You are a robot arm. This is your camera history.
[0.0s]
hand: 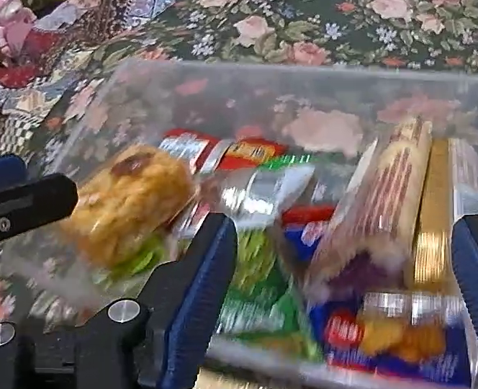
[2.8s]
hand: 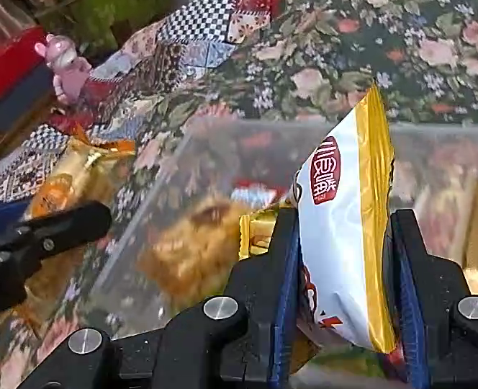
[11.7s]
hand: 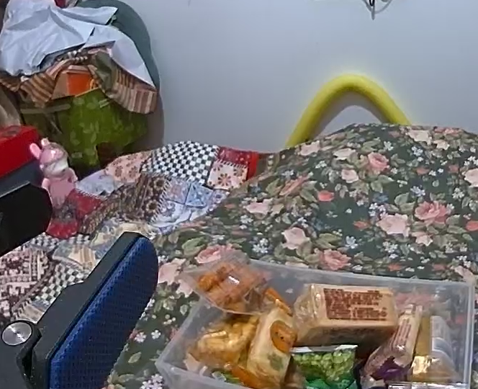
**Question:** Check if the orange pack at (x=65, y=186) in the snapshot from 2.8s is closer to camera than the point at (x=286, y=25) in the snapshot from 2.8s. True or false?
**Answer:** True.

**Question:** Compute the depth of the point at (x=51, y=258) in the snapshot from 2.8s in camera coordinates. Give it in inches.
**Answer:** Approximately 7.5 inches.

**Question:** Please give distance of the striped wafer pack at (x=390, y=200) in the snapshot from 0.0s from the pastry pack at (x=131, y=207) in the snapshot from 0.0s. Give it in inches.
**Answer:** Approximately 5.2 inches.

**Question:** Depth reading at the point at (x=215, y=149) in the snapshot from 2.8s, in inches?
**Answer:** Approximately 13.8 inches.

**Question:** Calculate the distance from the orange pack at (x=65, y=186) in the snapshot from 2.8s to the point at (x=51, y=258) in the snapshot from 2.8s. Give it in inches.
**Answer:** Approximately 1.5 inches.

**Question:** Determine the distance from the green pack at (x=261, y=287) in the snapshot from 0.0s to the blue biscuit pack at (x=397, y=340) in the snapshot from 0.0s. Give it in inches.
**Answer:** Approximately 2.4 inches.

